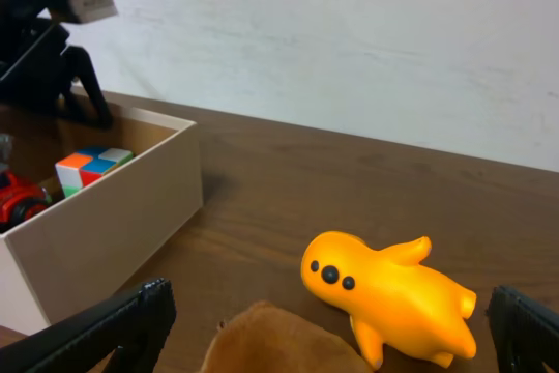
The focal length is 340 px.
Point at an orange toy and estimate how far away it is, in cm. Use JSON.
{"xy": [408, 306], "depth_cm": 23.5}
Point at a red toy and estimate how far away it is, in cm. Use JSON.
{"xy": [24, 197], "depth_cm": 30.3}
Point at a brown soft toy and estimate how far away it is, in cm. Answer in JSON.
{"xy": [267, 342], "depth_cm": 19.5}
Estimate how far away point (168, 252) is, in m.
0.325
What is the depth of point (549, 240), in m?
0.423
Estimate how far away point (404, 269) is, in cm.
24.9
